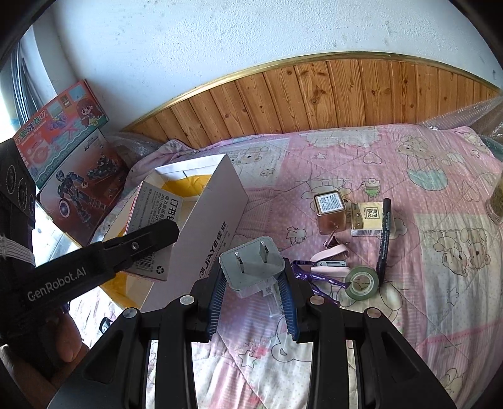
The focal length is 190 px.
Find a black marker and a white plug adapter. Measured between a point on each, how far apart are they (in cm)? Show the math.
Black marker: pixel (384, 238), depth ≈ 22.7 cm
White plug adapter: pixel (251, 263), depth ≈ 10.5 cm
Gap across the image ≈ 19.0 cm
Depth gap = 22.7 - 10.5 = 12.2 cm
Distance = √(gap across the image² + depth gap²) = √(19.0² + 12.2²) = 22.6 cm
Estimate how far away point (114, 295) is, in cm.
27.3
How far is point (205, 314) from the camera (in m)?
0.07
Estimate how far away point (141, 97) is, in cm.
57.4
